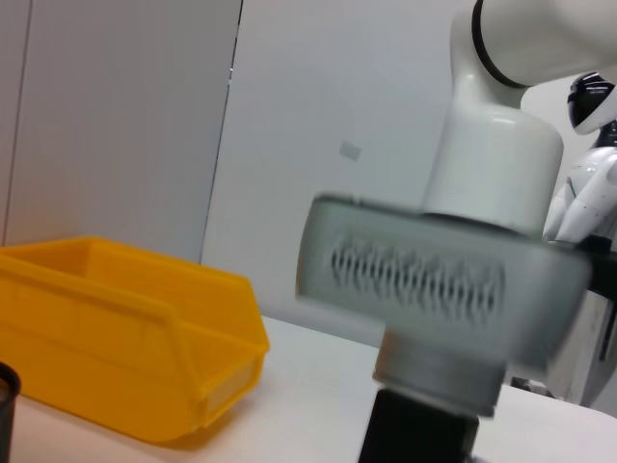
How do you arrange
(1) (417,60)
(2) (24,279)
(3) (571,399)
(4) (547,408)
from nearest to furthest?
(2) (24,279), (4) (547,408), (1) (417,60), (3) (571,399)

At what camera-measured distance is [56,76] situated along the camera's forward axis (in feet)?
1.737

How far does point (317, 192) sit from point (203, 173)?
168 mm

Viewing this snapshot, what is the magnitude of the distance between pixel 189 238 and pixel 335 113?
0.278 meters

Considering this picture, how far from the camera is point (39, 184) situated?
21.19 inches

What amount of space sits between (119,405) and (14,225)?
0.613 feet

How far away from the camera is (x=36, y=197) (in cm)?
53.7

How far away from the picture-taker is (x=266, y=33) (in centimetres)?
85.3

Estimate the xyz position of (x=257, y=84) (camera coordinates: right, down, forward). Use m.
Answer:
(-0.065, -0.220, 0.862)

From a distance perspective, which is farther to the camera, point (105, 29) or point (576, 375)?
point (576, 375)

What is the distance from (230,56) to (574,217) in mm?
1313

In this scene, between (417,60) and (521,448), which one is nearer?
(521,448)

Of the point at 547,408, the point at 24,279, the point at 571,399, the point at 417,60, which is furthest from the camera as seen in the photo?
the point at 571,399

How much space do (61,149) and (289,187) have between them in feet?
1.221

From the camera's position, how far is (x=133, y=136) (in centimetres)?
66.4

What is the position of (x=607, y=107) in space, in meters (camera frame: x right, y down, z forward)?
(0.955, -0.397, 1.855)

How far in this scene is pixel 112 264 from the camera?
1.969ft

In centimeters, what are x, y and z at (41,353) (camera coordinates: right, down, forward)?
(-21.3, 9.8, 48.6)

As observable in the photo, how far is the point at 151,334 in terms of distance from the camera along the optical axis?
44.4 centimetres

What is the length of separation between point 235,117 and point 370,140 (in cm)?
20.6

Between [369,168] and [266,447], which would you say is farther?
[369,168]

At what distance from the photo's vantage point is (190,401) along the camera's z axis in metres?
0.442

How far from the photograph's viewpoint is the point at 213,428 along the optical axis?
1.676ft
